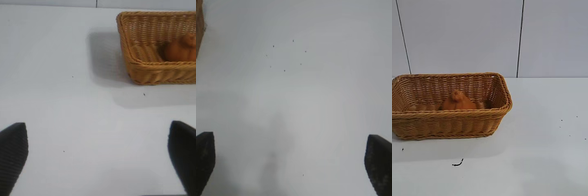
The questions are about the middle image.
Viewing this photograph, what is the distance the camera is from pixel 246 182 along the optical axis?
1.123ft

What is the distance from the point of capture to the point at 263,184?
1.113 feet

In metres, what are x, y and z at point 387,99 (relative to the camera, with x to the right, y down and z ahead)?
(0.197, 0.002, 0.449)

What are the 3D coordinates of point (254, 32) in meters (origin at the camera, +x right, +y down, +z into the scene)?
(-0.102, -0.170, 0.539)

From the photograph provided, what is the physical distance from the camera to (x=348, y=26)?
0.571 metres

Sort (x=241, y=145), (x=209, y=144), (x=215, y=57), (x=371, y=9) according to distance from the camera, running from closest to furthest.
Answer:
1. (x=209, y=144)
2. (x=241, y=145)
3. (x=215, y=57)
4. (x=371, y=9)

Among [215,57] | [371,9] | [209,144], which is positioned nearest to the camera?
[209,144]

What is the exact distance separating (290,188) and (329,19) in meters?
0.449

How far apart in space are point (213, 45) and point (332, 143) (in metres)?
0.360

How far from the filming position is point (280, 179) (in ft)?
1.127

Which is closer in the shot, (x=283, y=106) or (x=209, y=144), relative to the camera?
(x=209, y=144)

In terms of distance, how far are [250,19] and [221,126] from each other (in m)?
0.310

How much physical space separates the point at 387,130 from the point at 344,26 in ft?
1.023

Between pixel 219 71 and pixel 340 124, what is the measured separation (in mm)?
289

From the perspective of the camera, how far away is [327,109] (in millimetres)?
435

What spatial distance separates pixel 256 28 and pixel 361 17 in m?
0.295

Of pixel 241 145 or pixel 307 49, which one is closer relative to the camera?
pixel 241 145

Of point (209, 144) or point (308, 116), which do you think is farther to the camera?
point (308, 116)

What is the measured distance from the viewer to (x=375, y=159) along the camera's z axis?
11.2cm

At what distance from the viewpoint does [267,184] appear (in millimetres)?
339

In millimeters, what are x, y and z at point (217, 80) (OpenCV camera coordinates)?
(-170, -39, 463)

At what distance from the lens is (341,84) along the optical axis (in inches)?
18.80

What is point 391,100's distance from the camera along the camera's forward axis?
0.445 meters
